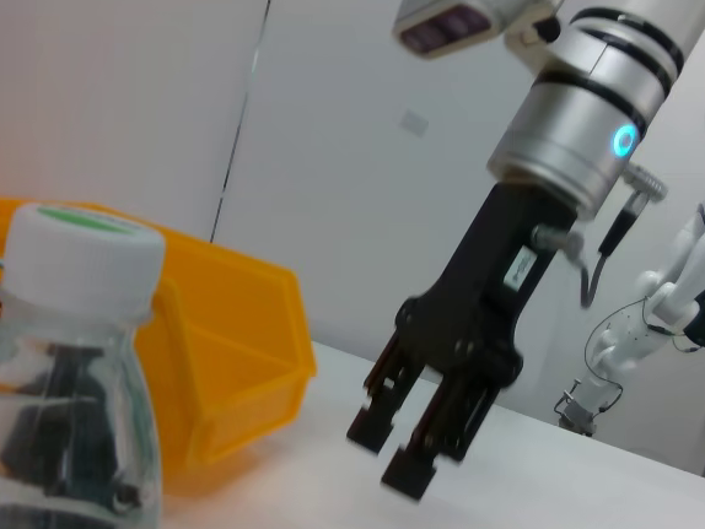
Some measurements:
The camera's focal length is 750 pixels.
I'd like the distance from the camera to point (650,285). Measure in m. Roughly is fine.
1.97 m.

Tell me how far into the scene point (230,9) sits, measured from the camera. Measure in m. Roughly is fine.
0.74 m.

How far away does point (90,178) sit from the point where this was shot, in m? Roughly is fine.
0.60 m.

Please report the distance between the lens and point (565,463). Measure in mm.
658 mm.

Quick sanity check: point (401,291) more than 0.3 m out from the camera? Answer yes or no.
Yes.

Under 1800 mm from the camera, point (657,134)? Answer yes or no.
No.

